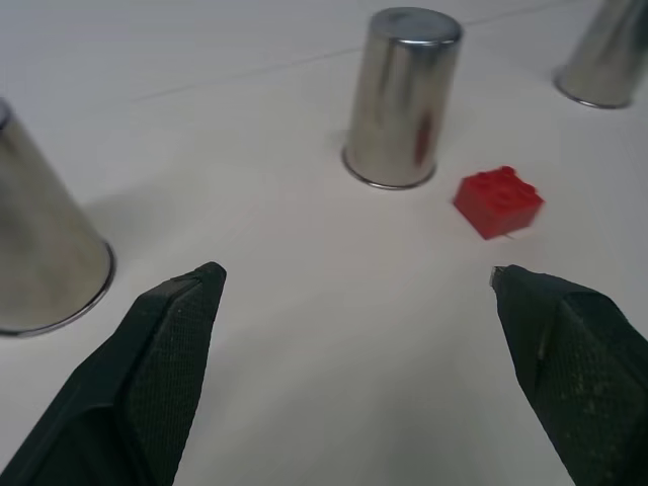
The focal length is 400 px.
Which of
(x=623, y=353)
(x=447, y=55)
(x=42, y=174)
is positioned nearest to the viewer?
(x=623, y=353)

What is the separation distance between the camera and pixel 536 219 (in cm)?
22.7

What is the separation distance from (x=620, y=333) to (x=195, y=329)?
7.7cm

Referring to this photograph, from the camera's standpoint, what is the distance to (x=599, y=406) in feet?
0.21

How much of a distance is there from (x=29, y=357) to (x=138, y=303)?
0.419 ft

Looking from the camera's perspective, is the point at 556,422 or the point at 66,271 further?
the point at 66,271

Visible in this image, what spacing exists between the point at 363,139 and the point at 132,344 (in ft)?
0.64

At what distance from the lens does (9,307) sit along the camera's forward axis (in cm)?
15.7

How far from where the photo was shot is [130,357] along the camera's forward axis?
6.1cm

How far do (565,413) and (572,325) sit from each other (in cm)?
1.6

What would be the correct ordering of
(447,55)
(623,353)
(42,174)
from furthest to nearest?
(447,55)
(42,174)
(623,353)

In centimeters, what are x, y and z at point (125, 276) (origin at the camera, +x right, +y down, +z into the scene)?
(-9.5, 1.6, 19.0)

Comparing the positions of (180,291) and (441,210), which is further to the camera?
(441,210)

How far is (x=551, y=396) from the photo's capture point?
0.244ft

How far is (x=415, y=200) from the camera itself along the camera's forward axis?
0.765ft

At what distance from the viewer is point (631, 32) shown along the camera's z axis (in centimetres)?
27.9

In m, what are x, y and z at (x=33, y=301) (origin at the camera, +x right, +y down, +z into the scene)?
(-0.118, 0.023, 0.160)

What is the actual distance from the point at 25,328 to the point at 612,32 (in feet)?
1.32

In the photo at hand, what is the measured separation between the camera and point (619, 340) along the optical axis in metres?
0.06

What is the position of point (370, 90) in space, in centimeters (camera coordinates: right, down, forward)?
(2.5, -8.4, 21.7)

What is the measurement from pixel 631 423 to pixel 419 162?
0.631 feet

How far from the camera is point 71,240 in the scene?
16.5 centimetres

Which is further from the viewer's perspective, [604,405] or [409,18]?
[409,18]
